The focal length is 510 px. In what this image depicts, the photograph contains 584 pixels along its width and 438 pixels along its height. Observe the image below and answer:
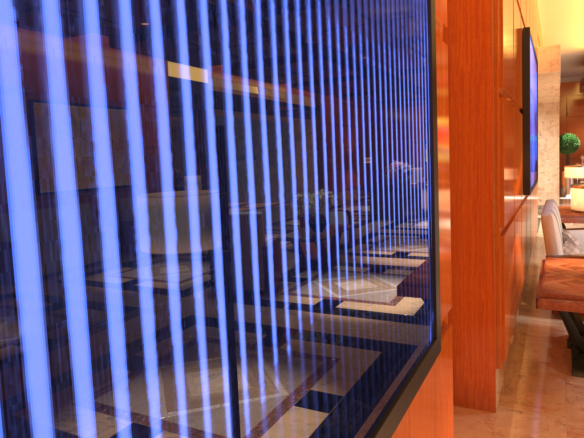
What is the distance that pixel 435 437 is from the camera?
4.19 ft

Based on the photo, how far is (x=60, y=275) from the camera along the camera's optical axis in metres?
0.25

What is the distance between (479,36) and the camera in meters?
2.83

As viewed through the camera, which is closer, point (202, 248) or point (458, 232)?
point (202, 248)

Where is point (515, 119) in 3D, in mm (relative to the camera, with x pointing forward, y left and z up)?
(3713, -1644, 583)

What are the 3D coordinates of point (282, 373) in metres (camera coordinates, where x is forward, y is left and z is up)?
(0.46, 0.01, -0.16)

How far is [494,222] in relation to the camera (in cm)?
289

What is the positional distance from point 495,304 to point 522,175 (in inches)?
72.1

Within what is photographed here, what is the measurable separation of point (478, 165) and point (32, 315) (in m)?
2.92

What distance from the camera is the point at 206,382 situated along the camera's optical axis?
360 mm

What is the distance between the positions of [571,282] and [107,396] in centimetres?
385

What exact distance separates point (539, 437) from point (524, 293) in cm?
295

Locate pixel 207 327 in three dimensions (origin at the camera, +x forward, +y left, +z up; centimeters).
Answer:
(36, 6, -9)

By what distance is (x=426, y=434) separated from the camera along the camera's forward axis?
47.0 inches

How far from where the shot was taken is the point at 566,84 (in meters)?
19.4

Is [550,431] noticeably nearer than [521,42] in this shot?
Yes

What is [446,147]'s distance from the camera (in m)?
1.40

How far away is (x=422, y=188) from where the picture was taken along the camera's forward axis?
93cm

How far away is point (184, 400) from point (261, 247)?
136 mm

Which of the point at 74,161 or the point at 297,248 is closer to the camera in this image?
the point at 74,161

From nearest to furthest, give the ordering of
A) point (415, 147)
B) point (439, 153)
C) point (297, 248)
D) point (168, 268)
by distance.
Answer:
point (168, 268) → point (297, 248) → point (415, 147) → point (439, 153)

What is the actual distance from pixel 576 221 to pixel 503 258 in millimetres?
4680

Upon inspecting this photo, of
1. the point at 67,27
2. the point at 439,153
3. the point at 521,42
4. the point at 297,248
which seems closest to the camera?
the point at 67,27
